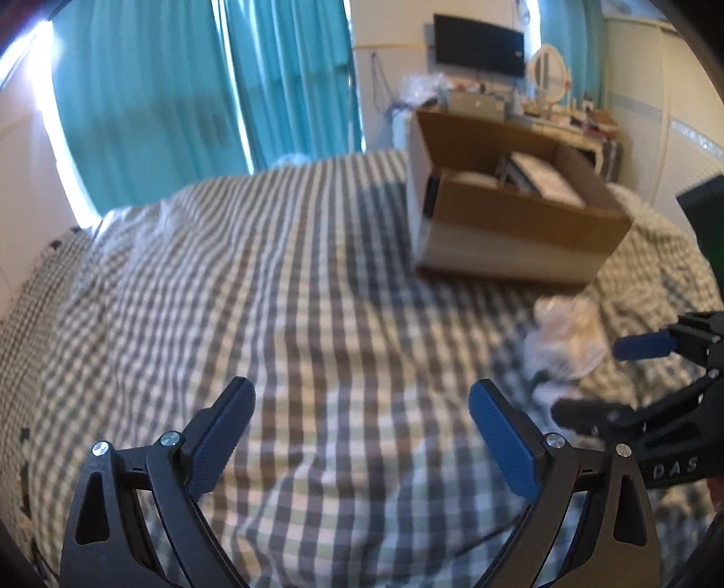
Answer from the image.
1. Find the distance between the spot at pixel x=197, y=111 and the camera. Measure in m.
About 1.116 meters.
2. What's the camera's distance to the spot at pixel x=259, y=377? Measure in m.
About 0.189 meters.
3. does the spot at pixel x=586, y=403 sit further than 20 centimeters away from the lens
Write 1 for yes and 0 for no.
0
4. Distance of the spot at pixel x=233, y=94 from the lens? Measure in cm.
About 144.1 centimeters.
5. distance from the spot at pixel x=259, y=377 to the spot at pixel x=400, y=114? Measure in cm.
About 177.4 centimeters.
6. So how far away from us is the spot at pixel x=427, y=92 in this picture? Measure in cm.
About 131.1 centimeters.
